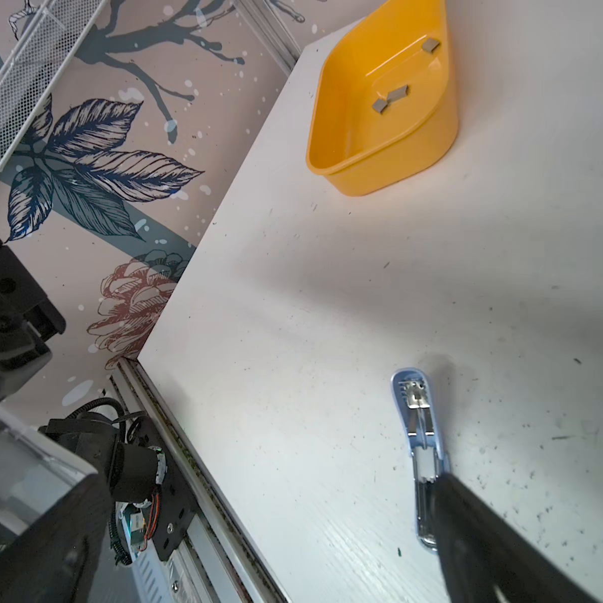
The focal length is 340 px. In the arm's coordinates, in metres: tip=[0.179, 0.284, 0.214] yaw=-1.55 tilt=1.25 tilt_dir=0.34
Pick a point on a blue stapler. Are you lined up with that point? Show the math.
Blue stapler: pixel (417, 417)
Spot straight below the gripper: (485, 534)
Gap right in the picture ≈ -0.016 m
Gap up in the picture ≈ 0.066 m
Picture right, in the arm's axes = (cos(yaw), sin(yaw)) = (cos(-1.55), sin(-1.55)) = (0.021, -1.000)
Picture up, in the arm's axes = (-sin(yaw), cos(yaw)) = (1.000, 0.021)
Move = gap right × picture right + gap up × picture up = -0.016 × (0.021, -1.000) + 0.066 × (1.000, 0.021) = (0.066, 0.017) m
Goal = tip + move = (0.179, 0.284) + (0.066, 0.017) = (0.245, 0.301) m
Length of the move = √(0.066² + 0.017²) = 0.068 m
Lined up (within 0.02 m)? 0.068 ≥ 0.02, so no
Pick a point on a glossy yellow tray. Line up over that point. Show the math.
Glossy yellow tray: pixel (389, 162)
Spot straight below the gripper: (485, 534)
Gap right in the picture ≈ 0.031 m (measured in the arm's xy plane; from this camera angle, the point appears left of the landing spot)
Gap up in the picture ≈ 0.297 m
Picture right, in the arm's axes = (cos(yaw), sin(yaw)) = (cos(-1.55), sin(-1.55)) = (0.021, -1.000)
Picture up, in the arm's axes = (-sin(yaw), cos(yaw)) = (1.000, 0.021)
Move = gap right × picture right + gap up × picture up = 0.031 × (0.021, -1.000) + 0.297 × (1.000, 0.021) = (0.298, -0.025) m
Goal = tip + move = (0.179, 0.284) + (0.298, -0.025) = (0.477, 0.259) m
Length of the move = √(0.298² + (-0.025)²) = 0.299 m
Lined up before moving (within 0.02 m)? 0.299 ≥ 0.02, so no
